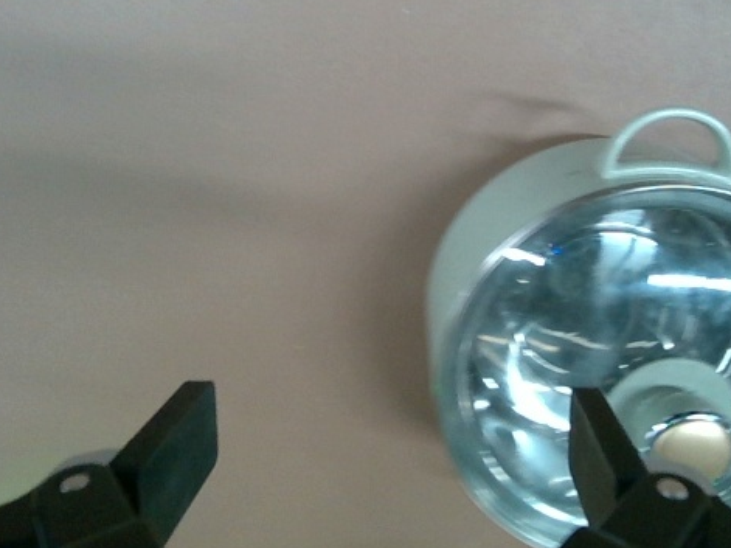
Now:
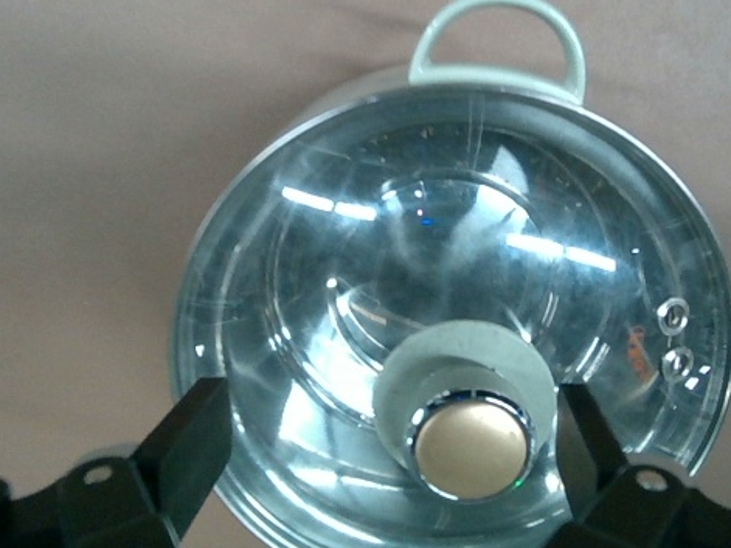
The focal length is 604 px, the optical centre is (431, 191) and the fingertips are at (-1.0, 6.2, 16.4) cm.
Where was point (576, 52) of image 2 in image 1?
[729, 147]
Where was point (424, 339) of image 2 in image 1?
[640, 374]
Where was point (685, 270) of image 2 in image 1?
out of view
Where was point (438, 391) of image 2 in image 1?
[663, 413]
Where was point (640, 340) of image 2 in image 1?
out of view
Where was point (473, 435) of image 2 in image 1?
[694, 443]
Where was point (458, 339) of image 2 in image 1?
[666, 372]
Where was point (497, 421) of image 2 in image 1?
[710, 432]
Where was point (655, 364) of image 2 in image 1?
out of view
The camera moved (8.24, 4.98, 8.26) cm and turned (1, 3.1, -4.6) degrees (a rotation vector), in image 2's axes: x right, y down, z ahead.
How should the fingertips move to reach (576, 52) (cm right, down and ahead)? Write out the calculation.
Match in image 1: (729, 147)
Lens distortion: small
Corrected for the turn = (729, 147) rotated by (-1, -3.1, 4.6) degrees = (691, 181)
Shift in y = 181 − 52 = 129 px
Pixels from centre = 181 − 191 = -10 px
Depth = (focal length × move down − pixels from centre × move ahead) / shift = (604 × 4.98 − (-10) × 8.26) / 129 = (3007.92 − (-82.6)) / 129 = 3090.52 / 129 = 24.0 cm
Right of the camera = (x − centre x) × depth / focal length = (576 − 431) × 24.0 / 604 = 5.8 cm
Down from the camera = (y − centre y) × depth / focal length = (52 − 191) × 24.0 / 604 = -5.5 cm
From the fingertips = (right, down, depth) − fingertips = (5.8, -5.5, 24.0) − (-1.0, 6.2, 16.4) = (6.8, -11.7, 7.6) cm
Is that point where the fingertips would close? no
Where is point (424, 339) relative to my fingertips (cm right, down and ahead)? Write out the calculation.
Match in image 1: (640, 374)
Lens distortion: small
Corrected for the turn = (640, 374) rotated by (-1, -3.1, 4.6) degrees = (590, 397)
Shift in x = 590 − 424 = 166 px
Pixels from centre = 590 − 431 = 159 px
Depth = (focal length × move right − pixels from centre × move ahead) / shift = (604 × 8.24 − 159 × 8.26) / 166 = (4976.96 − 1313.34) / 166 = 3663.62 / 166 = 22.1 cm
Right of the camera = (x − centre x) × depth / focal length = (424 − 431) × 22.1 / 604 = -0.3 cm
Down from the camera = (y − centre y) × depth / focal length = (339 − 191) × 22.1 / 604 = 5.4 cm
From the fingertips = (right, down, depth) − fingertips = (-0.3, 5.4, 22.1) − (-1.0, 6.2, 16.4) = (0.7, -0.8, 5.7) cm
Is that point where the fingertips would close? no
